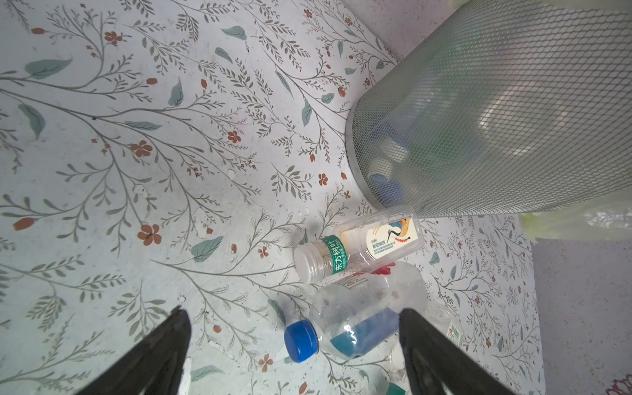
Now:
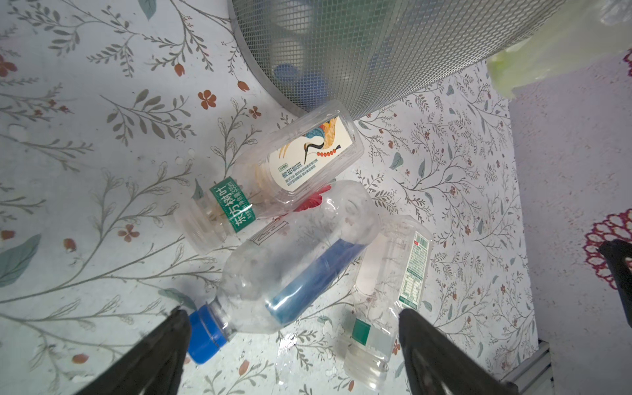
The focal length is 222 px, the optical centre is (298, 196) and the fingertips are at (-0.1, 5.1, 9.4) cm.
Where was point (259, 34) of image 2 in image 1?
[367, 152]
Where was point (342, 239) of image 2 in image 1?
[389, 308]
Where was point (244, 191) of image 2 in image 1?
[345, 248]
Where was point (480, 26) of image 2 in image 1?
[519, 196]
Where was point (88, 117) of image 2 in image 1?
[263, 174]
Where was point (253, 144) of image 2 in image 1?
[342, 215]
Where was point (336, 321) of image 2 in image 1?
[372, 380]
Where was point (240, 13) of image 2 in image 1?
[357, 136]
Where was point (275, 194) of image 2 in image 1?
[365, 257]
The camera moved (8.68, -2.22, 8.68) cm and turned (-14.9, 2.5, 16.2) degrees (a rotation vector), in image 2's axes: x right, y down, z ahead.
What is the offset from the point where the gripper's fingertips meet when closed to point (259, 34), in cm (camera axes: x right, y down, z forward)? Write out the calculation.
Match in image 1: (367, 152)
Lens distortion: small
Without the rotation = (367, 152) rotated by (14.9, -2.5, -16.2) degrees = (338, 70)
Shift in x = 338 - 259 = 79 px
Pixels from centre = 338 - 298 = 40 px
Depth = (focal length × move right - pixels from centre × move ahead) / shift = (222 × 8.68 - 40 × 8.68) / 79 = (1926.96 - 347.2) / 79 = 1579.76 / 79 = 20.0 cm
Right of the camera ≈ -3.4 cm
Down from the camera ≈ -13.7 cm
From the fingertips = (right, down, depth) - fingertips = (-3.4, -13.7, 20.0) - (-0.1, 5.1, 9.4) = (-3.3, -18.8, 10.6) cm
Would the fingertips close on that exact spot? no
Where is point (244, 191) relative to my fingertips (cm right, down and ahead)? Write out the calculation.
Match in image 1: (345, 248)
Lens distortion: small
Without the rotation = (345, 248) rotated by (14.9, -2.5, -16.2) degrees = (339, 177)
Shift in x = 339 - 244 = 95 px
Pixels from centre = 339 - 298 = 41 px
Depth = (focal length × move right - pixels from centre × move ahead) / shift = (222 × 8.68 - 41 × 8.68) / 95 = (1926.96 - 355.88) / 95 = 1571.08 / 95 = 16.5 cm
Right of the camera = (x - centre x) × depth / focal length = (244 - 298) × 16.5 / 222 = -4.0 cm
Down from the camera = (y - centre y) × depth / focal length = (191 - 196) × 16.5 / 222 = -0.4 cm
From the fingertips = (right, down, depth) - fingertips = (-4.0, -0.4, 16.5) - (-0.1, 5.1, 9.4) = (-3.9, -5.5, 7.1) cm
Would the fingertips close on that exact spot? no
